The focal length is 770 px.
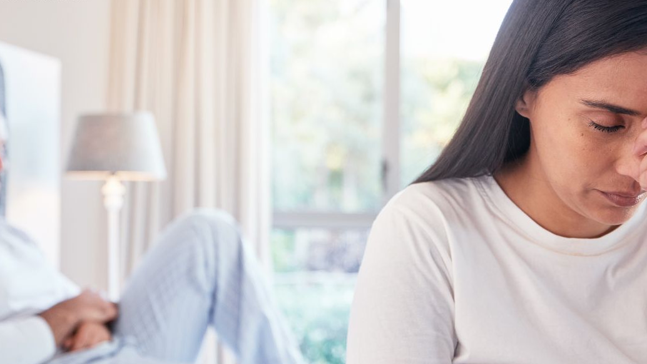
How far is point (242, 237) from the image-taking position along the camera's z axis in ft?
6.62

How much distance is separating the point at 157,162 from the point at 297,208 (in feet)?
2.53

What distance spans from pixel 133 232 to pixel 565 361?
8.60ft

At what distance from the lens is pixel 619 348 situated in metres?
0.84

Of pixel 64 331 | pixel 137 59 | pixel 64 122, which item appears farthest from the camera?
pixel 137 59

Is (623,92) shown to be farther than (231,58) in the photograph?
No

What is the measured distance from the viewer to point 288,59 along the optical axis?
3.36 m

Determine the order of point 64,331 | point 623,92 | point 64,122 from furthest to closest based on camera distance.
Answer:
1. point 64,122
2. point 64,331
3. point 623,92

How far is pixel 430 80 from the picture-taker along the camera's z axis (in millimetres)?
3231

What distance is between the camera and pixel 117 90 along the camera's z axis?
3222 mm

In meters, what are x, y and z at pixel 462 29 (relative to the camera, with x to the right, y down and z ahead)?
(0.57, -0.63, 3.16)

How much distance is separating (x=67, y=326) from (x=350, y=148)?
5.89 feet

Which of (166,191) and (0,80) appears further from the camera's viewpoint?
(166,191)

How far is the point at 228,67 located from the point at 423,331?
8.48ft

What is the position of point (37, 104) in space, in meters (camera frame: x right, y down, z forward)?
(-0.78, -0.21, 2.12)

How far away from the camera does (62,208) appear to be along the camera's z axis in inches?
120

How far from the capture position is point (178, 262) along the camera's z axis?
193cm

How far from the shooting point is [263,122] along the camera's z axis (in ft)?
10.5

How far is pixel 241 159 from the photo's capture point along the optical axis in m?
3.20

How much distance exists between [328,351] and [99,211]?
43.2 inches

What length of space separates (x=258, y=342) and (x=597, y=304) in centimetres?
115

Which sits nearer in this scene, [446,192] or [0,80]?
[446,192]

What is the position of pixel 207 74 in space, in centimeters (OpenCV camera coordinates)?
(-48, -44, 320)
